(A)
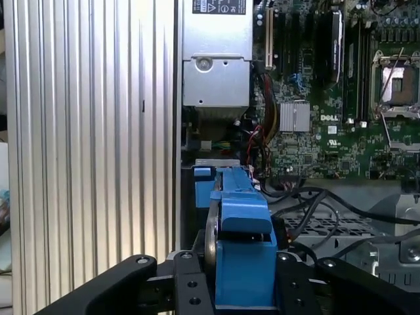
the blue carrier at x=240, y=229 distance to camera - 108mm
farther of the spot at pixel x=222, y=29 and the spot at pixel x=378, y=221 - the spot at pixel x=378, y=221
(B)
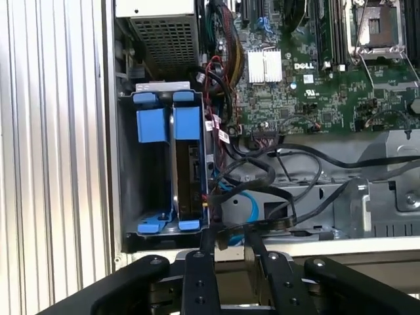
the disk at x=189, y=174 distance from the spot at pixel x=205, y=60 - 198mm
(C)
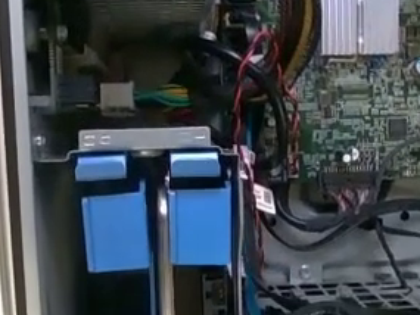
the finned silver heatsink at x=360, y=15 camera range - 333mm
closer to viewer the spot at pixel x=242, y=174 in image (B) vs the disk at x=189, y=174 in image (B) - the disk at x=189, y=174 in image (B)
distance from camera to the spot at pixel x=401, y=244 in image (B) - 199mm
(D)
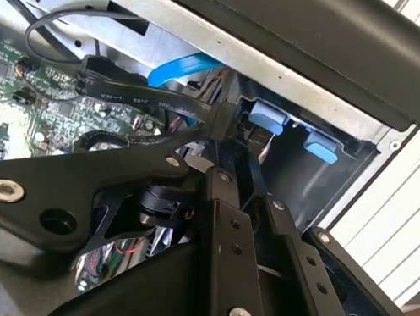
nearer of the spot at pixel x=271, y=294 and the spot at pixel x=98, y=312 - the spot at pixel x=98, y=312
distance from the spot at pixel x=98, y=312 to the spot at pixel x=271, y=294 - 44mm
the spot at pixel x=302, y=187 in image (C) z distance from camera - 345mm
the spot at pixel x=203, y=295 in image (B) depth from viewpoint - 80mm
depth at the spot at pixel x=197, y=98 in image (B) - 214mm
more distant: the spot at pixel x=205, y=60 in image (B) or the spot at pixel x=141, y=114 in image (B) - the spot at pixel x=205, y=60 in image (B)
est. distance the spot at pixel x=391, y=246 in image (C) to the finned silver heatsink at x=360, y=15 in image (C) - 139mm
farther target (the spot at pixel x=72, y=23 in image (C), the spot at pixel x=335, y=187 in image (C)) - the spot at pixel x=335, y=187 in image (C)
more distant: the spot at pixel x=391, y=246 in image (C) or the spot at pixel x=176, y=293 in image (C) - the spot at pixel x=391, y=246 in image (C)
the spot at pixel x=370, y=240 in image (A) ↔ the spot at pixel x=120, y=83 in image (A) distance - 400mm
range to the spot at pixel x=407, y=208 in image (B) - 268mm
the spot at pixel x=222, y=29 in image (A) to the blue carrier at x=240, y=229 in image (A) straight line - 202mm
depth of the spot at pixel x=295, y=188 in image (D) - 218mm
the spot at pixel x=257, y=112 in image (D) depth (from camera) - 154mm
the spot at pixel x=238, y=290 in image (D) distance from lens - 71mm
